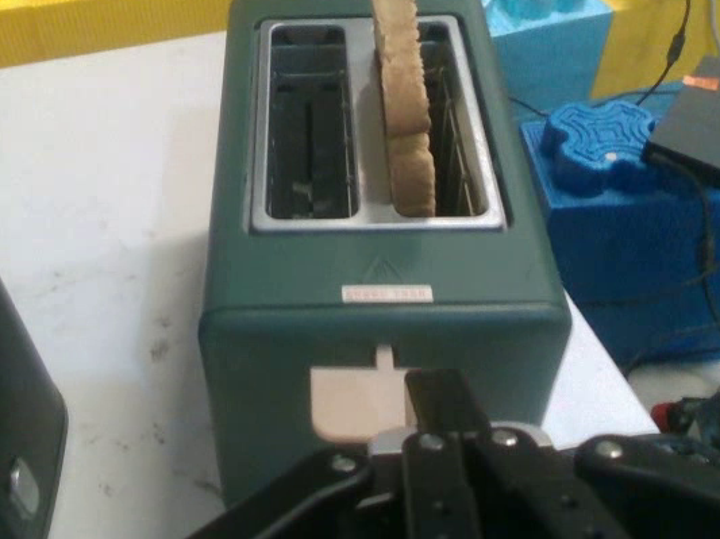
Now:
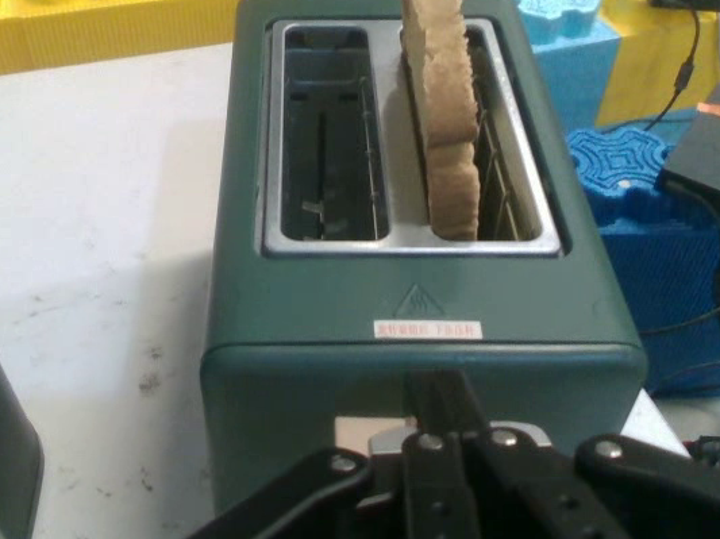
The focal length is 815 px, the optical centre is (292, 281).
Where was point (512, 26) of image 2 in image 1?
[475, 21]
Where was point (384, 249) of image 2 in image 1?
[352, 226]
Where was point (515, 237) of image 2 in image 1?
[470, 212]
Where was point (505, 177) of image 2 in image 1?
[464, 160]
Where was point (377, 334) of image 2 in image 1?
[345, 299]
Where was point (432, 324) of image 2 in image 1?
[391, 290]
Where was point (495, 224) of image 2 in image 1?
[456, 202]
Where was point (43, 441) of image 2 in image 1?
[67, 400]
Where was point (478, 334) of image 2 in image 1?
[430, 297]
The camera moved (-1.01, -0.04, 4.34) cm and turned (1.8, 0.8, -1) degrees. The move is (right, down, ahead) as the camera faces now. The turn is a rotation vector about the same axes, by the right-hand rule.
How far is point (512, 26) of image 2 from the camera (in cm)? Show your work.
In image 1: (475, 21)
Lens distortion: small
Corrected for the turn = (475, 21) rotated by (-1.8, -0.8, 1) degrees = (466, 53)
Disparity in x = 466 − 512 = -46 px
Pixels from centre = 466 − 292 = 174 px
Depth = (focal length × move right − pixels from centre × move ahead) / disparity = (815 × (-1.01) − 174 × 4.34) / (-46) = (-823.15 − 755.16) / (-46) = -1578.31 / (-46) = 34.3 cm
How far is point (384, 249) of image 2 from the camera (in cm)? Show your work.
In image 1: (352, 226)
Lens distortion: small
Corrected for the turn = (352, 226) rotated by (-1.8, -0.8, 1) degrees = (341, 253)
Disparity in x = 341 − 384 = -43 px
Pixels from centre = 341 − 292 = 49 px
Depth = (focal length × move right − pixels from centre × move ahead) / disparity = (815 × (-1.01) − 49 × 4.34) / (-43) = (-823.15 − 212.66) / (-43) = -1035.81 / (-43) = 24.1 cm
